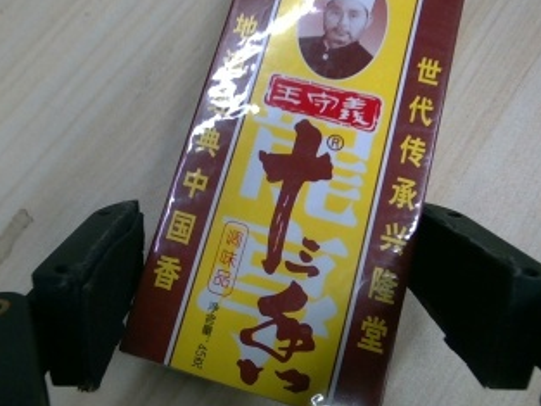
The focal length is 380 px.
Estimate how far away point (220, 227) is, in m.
0.080
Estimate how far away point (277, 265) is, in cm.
7.8
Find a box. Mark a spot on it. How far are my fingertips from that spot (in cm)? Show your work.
Where the fingertips would meet: pixel (272, 225), depth: about 11.4 cm
Box: pixel (267, 310), depth: about 7.7 cm
Ahead = object depth - fingertip depth = 7.7 - 11.4 = -3.7 cm
Right of the fingertips: about -0.4 cm
Down from the fingertips: about 1.5 cm
Distance = sqrt(ahead^2 + right^2 + down^2) = sqrt((-3.7)^2 + (-0.4)^2 + 1.5^2) = 4.0 cm
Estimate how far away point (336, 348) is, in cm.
7.5
